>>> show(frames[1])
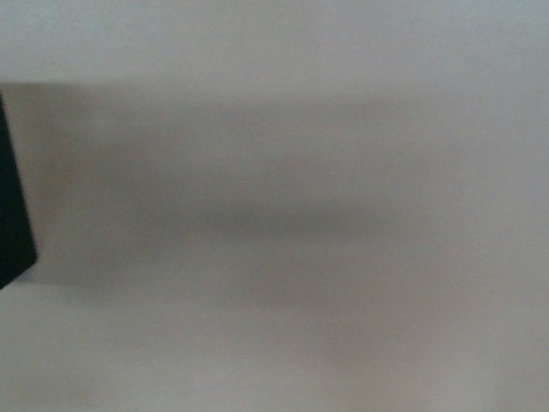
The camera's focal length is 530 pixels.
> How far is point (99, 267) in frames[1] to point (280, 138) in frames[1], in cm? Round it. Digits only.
29
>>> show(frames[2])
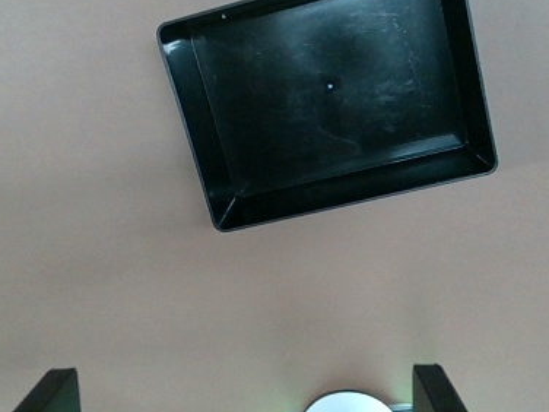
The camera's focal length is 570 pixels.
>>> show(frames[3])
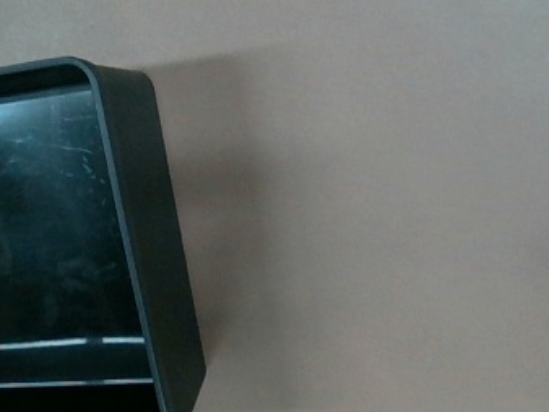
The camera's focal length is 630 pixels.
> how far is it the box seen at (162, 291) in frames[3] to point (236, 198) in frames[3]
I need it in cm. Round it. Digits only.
8
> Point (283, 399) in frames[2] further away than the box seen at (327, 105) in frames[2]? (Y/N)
Y
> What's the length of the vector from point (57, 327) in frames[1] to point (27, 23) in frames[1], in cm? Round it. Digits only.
38
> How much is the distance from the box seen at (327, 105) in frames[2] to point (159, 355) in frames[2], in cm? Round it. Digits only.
44
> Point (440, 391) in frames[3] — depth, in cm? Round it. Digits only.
41
